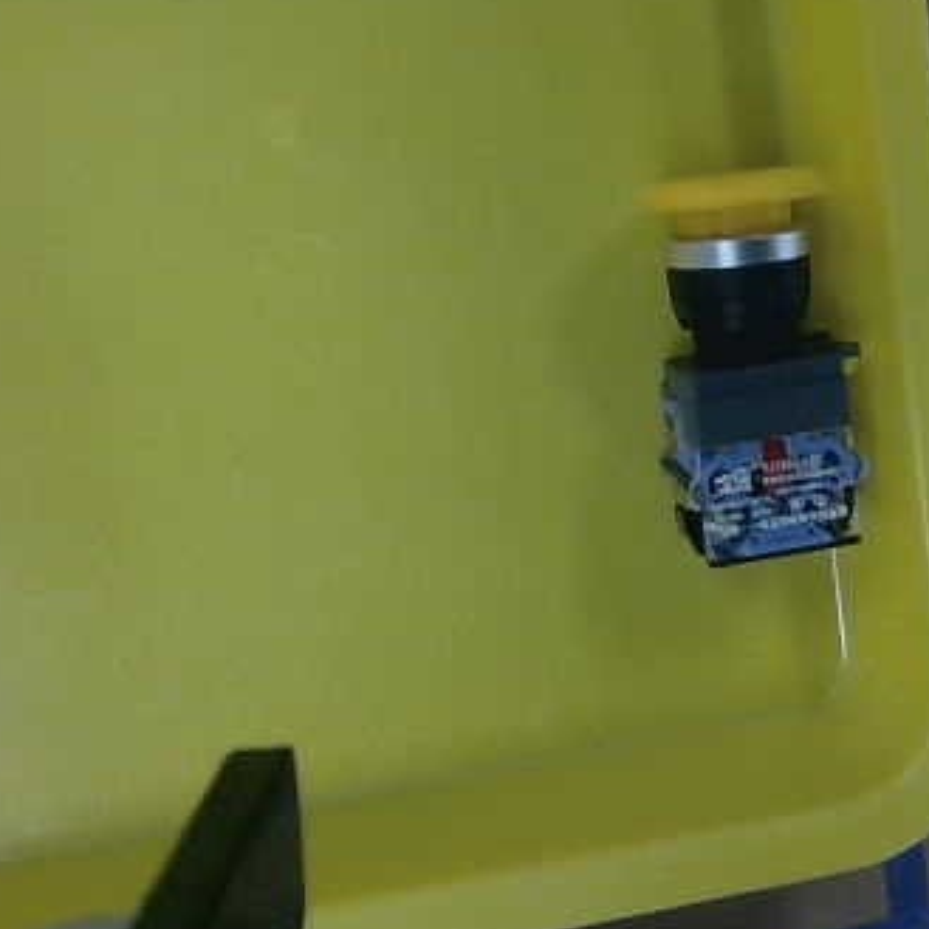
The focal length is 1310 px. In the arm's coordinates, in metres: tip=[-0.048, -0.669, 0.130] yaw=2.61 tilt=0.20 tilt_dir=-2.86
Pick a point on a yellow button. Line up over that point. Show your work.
Yellow button: at (755, 382)
Where the gripper would land: (571, 584)
Error right in the image ≈ 0.033 m
Error up in the image ≈ 0.044 m
Image right, in the arm's axes = (cos(yaw), sin(yaw)) = (cos(2.61), sin(2.61)) = (-0.862, 0.507)
Image up, in the arm's axes = (-sin(yaw), cos(yaw)) = (-0.507, -0.862)
Move = error right · image right + error up · image up = 0.033 · (-0.862, 0.507) + 0.044 · (-0.507, -0.862) = (-0.051, -0.021) m
Goal = tip + move = (-0.048, -0.669) + (-0.051, -0.021) = (-0.099, -0.690) m
Distance to move = √((-0.051)² + (-0.021)²) = 0.055 m
Lined up to begin with (within 0.02 m)? 0.055 ≥ 0.02, so no
